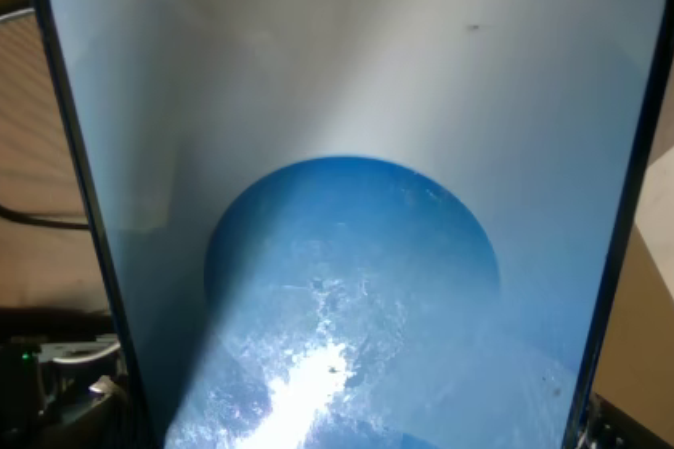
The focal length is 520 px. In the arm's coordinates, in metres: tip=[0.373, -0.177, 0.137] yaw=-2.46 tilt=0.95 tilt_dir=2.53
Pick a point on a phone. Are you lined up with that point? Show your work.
Phone: at (360, 113)
Going straight down, the gripper lands at: (357, 418)
Gap right in the image ~ 0.015 m
Gap up in the image ~ 0.039 m
Image right, in the arm's axes = (cos(yaw), sin(yaw)) = (cos(-2.46), sin(-2.46)) = (-0.777, -0.630)
Image up, in the arm's axes = (-sin(yaw), cos(yaw)) = (0.630, -0.777)
Move = gap right * image right + gap up * image up = 0.015 * (-0.777, -0.630) + 0.039 * (0.630, -0.777) = (0.013, -0.040) m
Target = tip + move = (0.373, -0.177) + (0.013, -0.040) = (0.386, -0.217) m
Distance to move = sqrt(0.013**2 + (-0.040)**2) = 0.042 m
Lined up (within 0.02 m)? 0.042 >= 0.02, so no
